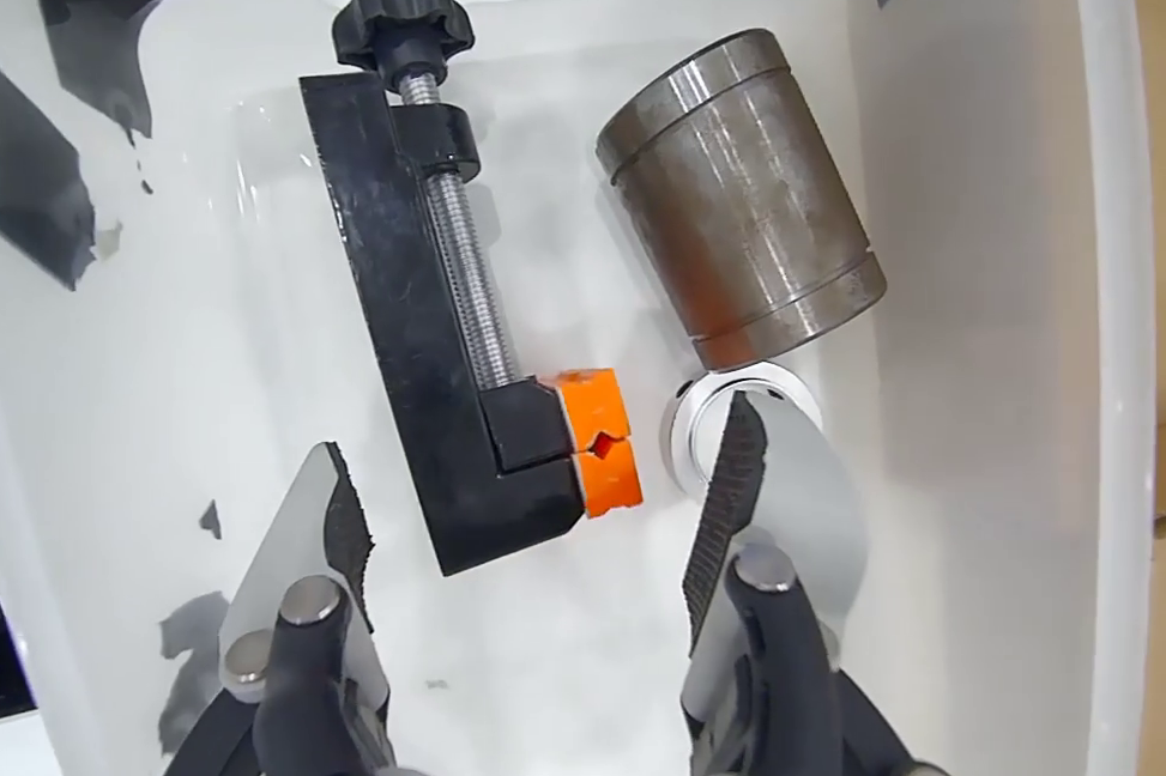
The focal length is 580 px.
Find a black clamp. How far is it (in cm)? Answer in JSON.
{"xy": [411, 311], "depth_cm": 12.1}
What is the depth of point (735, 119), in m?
0.126
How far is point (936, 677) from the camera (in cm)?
20.0
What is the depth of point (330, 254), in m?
0.171
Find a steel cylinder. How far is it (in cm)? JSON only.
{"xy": [739, 199], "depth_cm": 13.0}
